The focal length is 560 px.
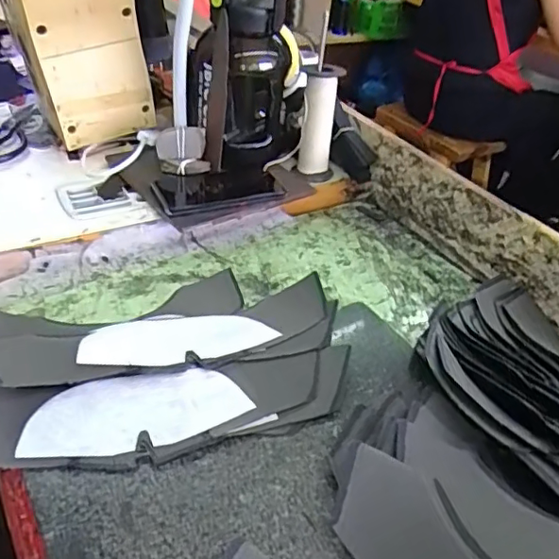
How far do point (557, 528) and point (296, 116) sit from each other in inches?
25.55

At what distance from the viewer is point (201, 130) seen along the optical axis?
2.443ft

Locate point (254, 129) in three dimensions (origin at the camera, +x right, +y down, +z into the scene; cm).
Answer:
(-3.4, -20.6, 77.3)

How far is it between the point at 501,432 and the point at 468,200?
0.340 m

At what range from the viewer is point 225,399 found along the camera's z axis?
1.440ft

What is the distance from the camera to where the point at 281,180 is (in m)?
0.789

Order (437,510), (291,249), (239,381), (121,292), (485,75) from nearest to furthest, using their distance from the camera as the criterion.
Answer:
1. (437,510)
2. (239,381)
3. (121,292)
4. (291,249)
5. (485,75)

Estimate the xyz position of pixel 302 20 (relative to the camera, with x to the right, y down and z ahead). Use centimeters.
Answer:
(9.9, -110.8, 239.9)

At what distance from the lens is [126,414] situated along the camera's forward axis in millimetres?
415

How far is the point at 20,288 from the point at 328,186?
418mm

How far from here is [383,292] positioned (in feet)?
2.119

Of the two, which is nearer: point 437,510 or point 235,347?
point 437,510

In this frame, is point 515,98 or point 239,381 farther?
point 515,98

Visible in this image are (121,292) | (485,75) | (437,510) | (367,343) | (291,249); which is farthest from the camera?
(485,75)

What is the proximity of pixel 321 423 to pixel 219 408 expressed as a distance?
82 mm

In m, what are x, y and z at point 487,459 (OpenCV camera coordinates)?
(0.150, 0.130, 0.405)

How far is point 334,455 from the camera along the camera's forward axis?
408mm

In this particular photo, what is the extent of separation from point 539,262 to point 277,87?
0.401 m

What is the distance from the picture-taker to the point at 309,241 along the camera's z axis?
718 millimetres

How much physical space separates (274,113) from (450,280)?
0.331 m

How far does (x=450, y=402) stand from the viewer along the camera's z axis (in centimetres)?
43.8

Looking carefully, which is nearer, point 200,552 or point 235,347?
point 200,552

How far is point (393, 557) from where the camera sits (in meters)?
0.348
